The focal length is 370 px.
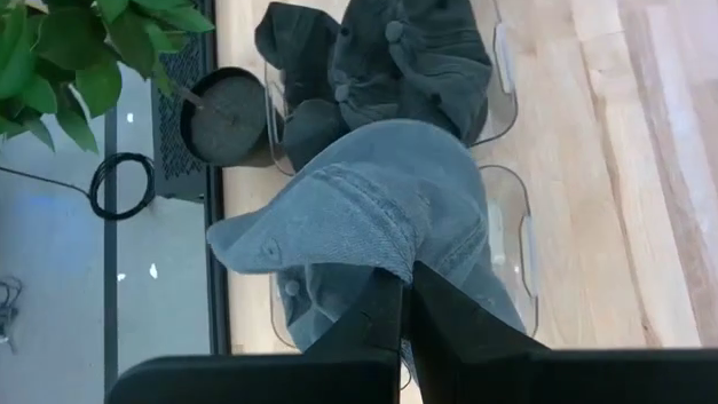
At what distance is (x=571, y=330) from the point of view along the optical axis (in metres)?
0.397

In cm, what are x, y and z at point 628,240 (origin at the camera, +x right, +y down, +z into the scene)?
(29.3, 4.2, 39.6)

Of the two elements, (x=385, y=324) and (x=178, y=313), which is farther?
(x=178, y=313)

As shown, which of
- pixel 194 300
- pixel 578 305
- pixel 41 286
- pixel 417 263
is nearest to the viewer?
pixel 417 263

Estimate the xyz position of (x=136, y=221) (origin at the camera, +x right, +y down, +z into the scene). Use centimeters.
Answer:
(-92.2, 8.1, 153.4)

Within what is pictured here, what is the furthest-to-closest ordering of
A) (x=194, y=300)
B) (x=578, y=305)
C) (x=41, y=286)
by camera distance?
(x=41, y=286) > (x=194, y=300) > (x=578, y=305)

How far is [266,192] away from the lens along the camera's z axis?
517mm

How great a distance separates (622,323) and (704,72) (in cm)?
28.9

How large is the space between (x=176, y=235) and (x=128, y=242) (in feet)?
0.798

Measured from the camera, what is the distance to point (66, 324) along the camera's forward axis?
61.34 inches

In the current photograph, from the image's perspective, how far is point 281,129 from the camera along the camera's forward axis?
419mm

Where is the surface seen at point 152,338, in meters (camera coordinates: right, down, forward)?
(-0.802, 0.531, 1.431)

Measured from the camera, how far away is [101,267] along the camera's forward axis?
155.4cm

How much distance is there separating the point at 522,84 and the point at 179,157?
2.543 ft

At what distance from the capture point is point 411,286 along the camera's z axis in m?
0.087

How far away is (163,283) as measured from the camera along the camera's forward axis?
145.5cm

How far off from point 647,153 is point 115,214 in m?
1.700

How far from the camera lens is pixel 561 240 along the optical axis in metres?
0.413

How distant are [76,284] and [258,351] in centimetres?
154.1

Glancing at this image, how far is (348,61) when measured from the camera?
1.202 ft

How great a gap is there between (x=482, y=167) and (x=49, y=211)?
6.503ft

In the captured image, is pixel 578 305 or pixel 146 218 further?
pixel 146 218

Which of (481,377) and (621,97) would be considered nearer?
(481,377)
